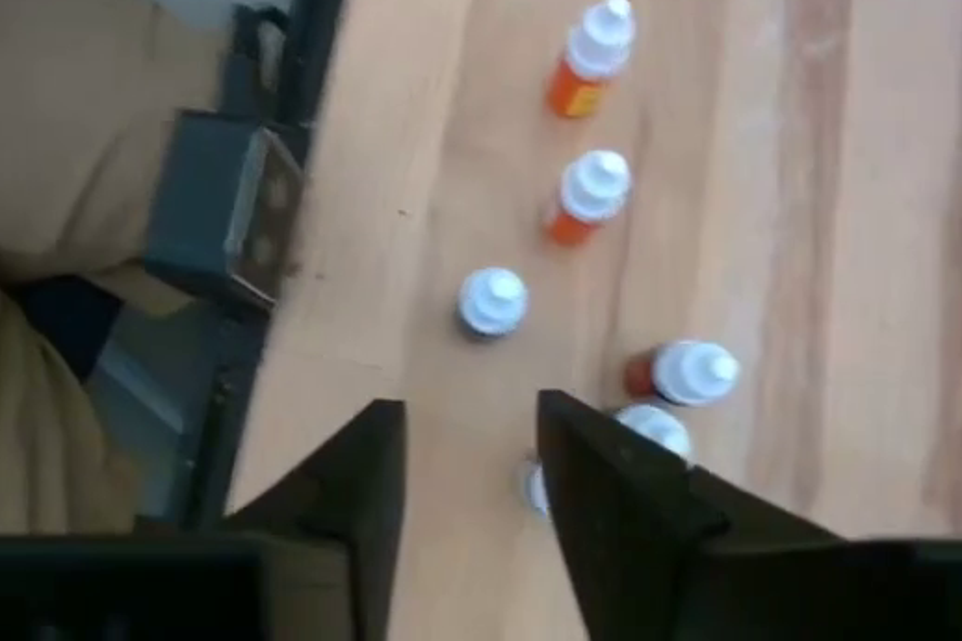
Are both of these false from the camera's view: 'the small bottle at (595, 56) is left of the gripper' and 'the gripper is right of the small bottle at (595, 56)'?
yes

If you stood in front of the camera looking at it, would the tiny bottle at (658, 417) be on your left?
yes

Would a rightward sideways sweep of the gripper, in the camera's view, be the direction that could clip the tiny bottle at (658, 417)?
yes

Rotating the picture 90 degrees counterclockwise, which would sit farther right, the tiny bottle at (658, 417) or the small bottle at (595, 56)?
the tiny bottle

